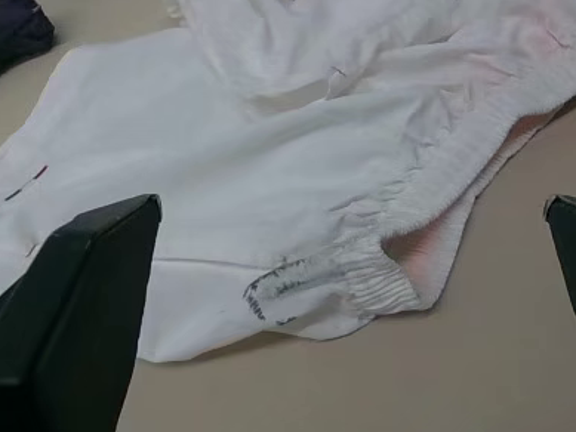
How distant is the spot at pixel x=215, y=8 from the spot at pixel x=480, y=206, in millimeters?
They're about 254 millimeters apart.
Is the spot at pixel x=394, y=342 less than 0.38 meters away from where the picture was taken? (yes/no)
Yes
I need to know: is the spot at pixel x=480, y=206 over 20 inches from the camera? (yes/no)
No
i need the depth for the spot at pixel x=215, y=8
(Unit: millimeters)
The camera is 430 millimeters from the spot at pixel x=215, y=8.
